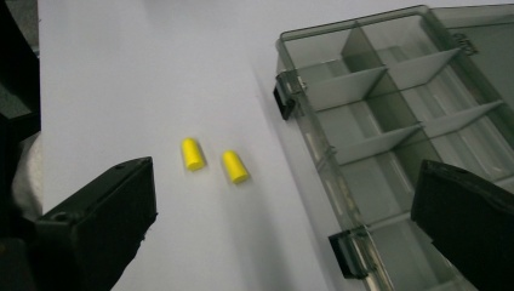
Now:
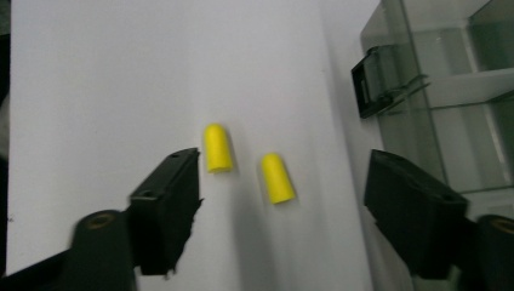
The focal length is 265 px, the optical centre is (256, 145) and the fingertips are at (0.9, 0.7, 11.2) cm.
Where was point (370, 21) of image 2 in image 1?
[277, 62]
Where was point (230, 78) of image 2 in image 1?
[196, 108]
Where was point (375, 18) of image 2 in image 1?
[278, 60]
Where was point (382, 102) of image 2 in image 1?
[289, 105]
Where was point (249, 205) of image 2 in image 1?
[218, 187]
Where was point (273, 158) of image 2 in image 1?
[230, 153]
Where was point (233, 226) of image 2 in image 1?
[208, 203]
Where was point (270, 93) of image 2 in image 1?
[224, 114]
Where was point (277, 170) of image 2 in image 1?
[233, 158]
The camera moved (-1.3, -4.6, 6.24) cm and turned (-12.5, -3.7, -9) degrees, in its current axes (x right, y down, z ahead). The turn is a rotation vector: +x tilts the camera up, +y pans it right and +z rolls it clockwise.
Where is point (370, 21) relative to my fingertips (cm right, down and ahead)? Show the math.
Match in image 1: (277, 62)
Lens distortion: small
Corrected for the turn = (277, 62) rotated by (12.5, 3.7, 9) degrees = (316, -2)
Disparity in x = 316 − 370 = -54 px
Pixels from centre = 316 − 256 = 60 px
Depth = (focal length × move right − pixels from centre × move ahead) ÷ disparity = (265 × (-1.3) − 60 × 6.24) ÷ (-54) = (-344.5 − 374.4) ÷ (-54) = -718.9 ÷ (-54) = 13.3 cm
Right of the camera = (x − centre x) × depth ÷ focal length = (370 − 256) × 13.3 ÷ 265 = 5.7 cm
Down from the camera = (y − centre y) × depth ÷ focal length = (21 − 145) × 13.3 ÷ 265 = -6.2 cm
Offset = (right, down, depth) − fingertips = (5.7, -6.2, 13.3) − (0.9, 0.7, 11.2) = (4.8, -6.9, 2.1) cm
If I closed now, would that point be between the fingertips? no
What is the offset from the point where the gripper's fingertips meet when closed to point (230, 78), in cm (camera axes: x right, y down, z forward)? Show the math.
Match in image 1: (196, 108)
Lens distortion: small
Corrected for the turn = (196, 108) rotated by (12.5, 3.7, 9) degrees = (222, 39)
Disparity in y = 39 − 78 = -39 px
Pixels from centre = 39 − 145 = -106 px
Depth = (focal length × move down − pixels from centre × move ahead) ÷ disparity = (265 × (-4.6) − (-106) × 6.24) ÷ (-39) = (-1219 − (-661.44)) ÷ (-39) = -557.56 ÷ (-39) = 14.3 cm
Right of the camera = (x − centre x) × depth ÷ focal length = (230 − 256) × 14.3 ÷ 265 = -1.4 cm
Down from the camera = (y − centre y) × depth ÷ focal length = (78 − 145) × 14.3 ÷ 265 = -3.6 cm
Offset = (right, down, depth) − fingertips = (-1.4, -3.6, 14.3) − (0.9, 0.7, 11.2) = (-2.3, -4.3, 3.1) cm
If I closed now, would that point be between the fingertips? no
